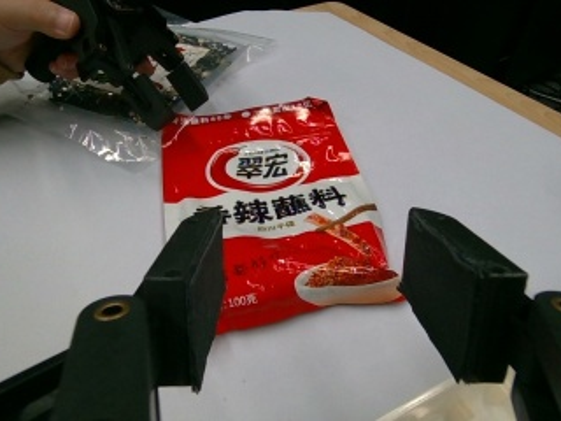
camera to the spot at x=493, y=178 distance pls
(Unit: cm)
31.4
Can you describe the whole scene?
A red and white food packet lies on a white tabletop, with the black fingers of a gripper on either side in the foreground. At the upper left, a hand holds a black device over a clear plastic bag with dark contents. Part of a pale container shows at the bottom right, and the table has a wood-colored edge.
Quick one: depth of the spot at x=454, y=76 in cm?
45.7
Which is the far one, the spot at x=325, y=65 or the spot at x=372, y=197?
spot at x=325, y=65
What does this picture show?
A red and white packet with Chinese writing lies on a white table between two black gripper fingers.
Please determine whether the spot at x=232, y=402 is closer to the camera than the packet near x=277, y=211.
yes
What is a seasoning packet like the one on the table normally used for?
It holds dry seasoning that is used to add flavor to food.
